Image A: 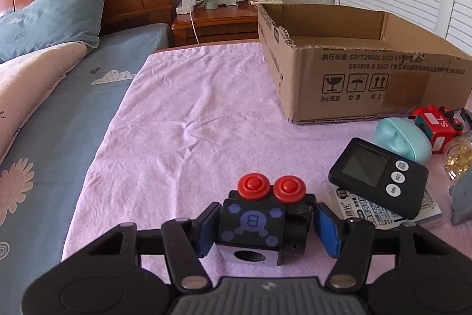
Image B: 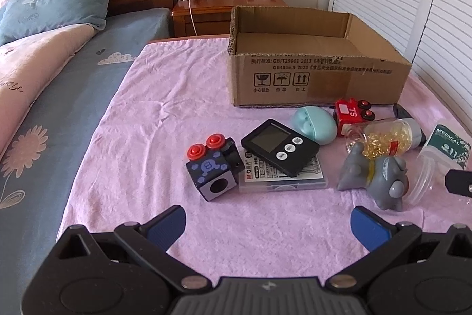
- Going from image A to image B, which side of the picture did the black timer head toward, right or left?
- Left
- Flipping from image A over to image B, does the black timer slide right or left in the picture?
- Left
